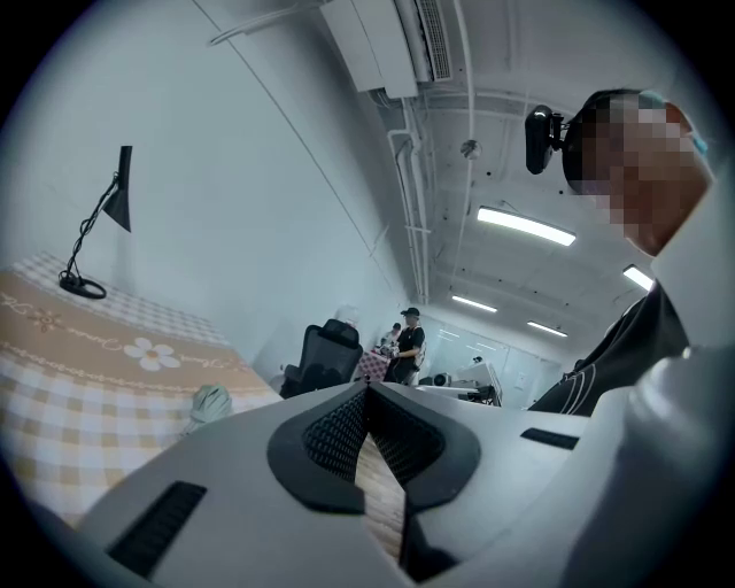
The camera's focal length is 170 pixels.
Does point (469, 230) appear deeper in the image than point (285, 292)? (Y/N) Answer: Y
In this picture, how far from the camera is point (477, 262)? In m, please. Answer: 3.82
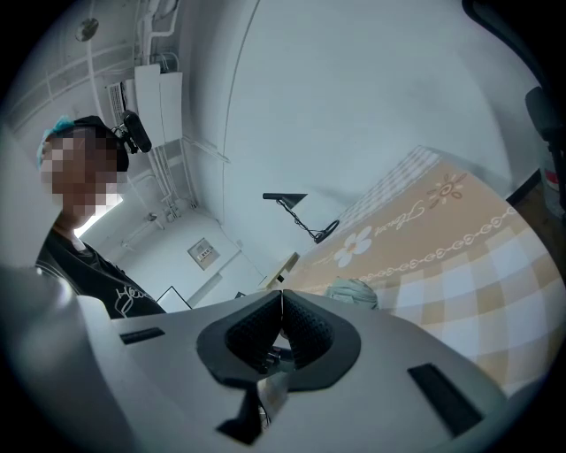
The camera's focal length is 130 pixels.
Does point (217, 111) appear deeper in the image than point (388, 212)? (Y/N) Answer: Y
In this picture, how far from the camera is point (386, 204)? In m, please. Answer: 0.41
